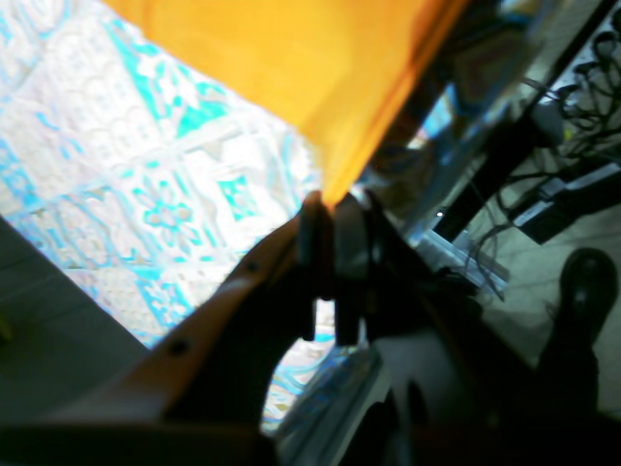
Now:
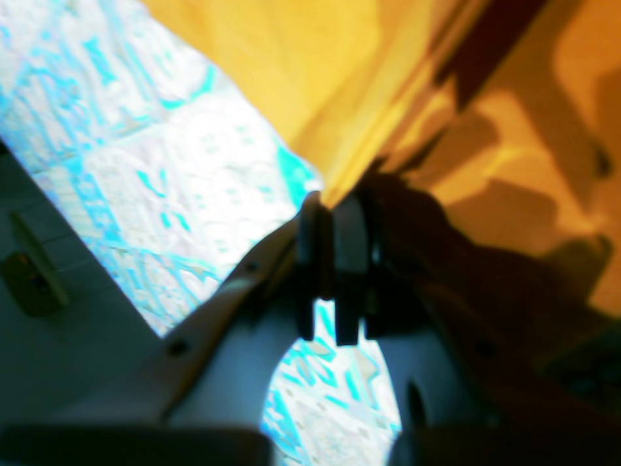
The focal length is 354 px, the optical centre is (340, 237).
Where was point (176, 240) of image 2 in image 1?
[82, 170]
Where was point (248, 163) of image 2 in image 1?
[111, 71]
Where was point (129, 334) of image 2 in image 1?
[84, 360]
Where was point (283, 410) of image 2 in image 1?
[186, 301]
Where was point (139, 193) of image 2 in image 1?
[49, 139]
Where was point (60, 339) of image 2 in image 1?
[9, 373]
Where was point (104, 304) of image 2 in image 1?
[55, 333]
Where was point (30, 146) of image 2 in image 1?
out of view
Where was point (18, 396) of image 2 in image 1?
out of view
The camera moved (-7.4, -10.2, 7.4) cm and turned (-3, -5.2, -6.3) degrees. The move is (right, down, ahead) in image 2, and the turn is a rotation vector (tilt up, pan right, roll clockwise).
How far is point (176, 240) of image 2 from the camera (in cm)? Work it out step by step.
Match in image 1: (82, 170)
Lens distortion: small
Without the rotation = (82, 170) rotated by (3, 5.2, 6.3) degrees = (135, 130)
Shift in y = 130 − 240 = -110 px
Pixels from centre = 130 − 237 = -107 px
Depth = (focal length × move down − pixels from centre × move ahead) ÷ shift = (354 × (-10.2) − (-107) × 7.4) ÷ (-110) = (-3610.8 − (-791.8)) ÷ (-110) = -2819 ÷ (-110) = 25.6 cm
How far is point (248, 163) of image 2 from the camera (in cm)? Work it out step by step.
Match in image 1: (111, 71)
Lens distortion: small
Without the rotation = (111, 71) rotated by (3, 5.2, 6.3) degrees = (168, 35)
Shift in y = 35 − 163 = -128 px
Pixels from centre = 35 − 237 = -202 px
Depth = (focal length × move down − pixels from centre × move ahead) ÷ shift = (354 × (-10.2) − (-202) × 7.4) ÷ (-128) = (-3610.8 − (-1494.8)) ÷ (-128) = -2116 ÷ (-128) = 16.5 cm
